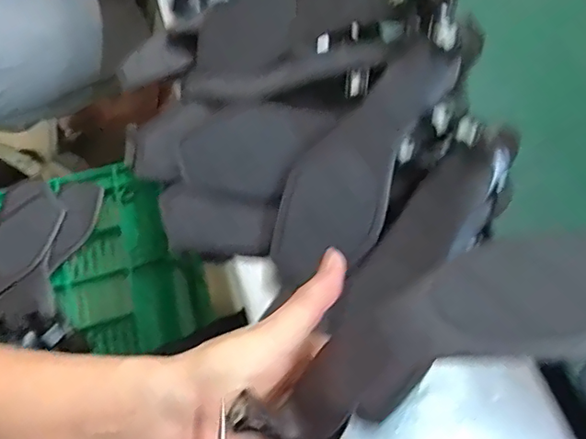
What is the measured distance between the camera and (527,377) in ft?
1.52

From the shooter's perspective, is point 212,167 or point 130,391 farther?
point 212,167

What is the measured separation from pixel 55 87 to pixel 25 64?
0.208ft

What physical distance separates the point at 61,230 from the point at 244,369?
0.50m

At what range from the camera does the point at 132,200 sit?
719 millimetres

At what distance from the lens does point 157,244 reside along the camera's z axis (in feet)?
2.30

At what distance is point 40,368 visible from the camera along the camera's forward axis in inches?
11.34

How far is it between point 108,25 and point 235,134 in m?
0.50

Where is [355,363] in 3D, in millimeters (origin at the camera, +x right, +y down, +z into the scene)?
(32, 74, 276)

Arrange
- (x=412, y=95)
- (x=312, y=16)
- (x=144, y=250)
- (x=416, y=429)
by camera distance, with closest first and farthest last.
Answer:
(x=412, y=95) < (x=312, y=16) < (x=416, y=429) < (x=144, y=250)

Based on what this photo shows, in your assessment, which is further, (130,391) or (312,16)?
(312,16)

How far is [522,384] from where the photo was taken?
0.46 metres

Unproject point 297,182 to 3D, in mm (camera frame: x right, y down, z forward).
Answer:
(4, -30, 422)

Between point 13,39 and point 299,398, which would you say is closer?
point 299,398

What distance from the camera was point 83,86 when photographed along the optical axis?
86.2 cm

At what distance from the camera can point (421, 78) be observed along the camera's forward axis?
383 millimetres

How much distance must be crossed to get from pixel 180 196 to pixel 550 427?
366 millimetres

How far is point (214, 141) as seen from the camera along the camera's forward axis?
17.88 inches

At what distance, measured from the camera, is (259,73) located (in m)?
0.46

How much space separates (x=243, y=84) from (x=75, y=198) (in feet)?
1.19

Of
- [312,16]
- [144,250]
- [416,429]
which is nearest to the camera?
[312,16]

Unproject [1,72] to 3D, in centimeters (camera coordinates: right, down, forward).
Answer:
(-39.8, -20.1, 72.7)

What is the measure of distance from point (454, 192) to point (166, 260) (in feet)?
1.39
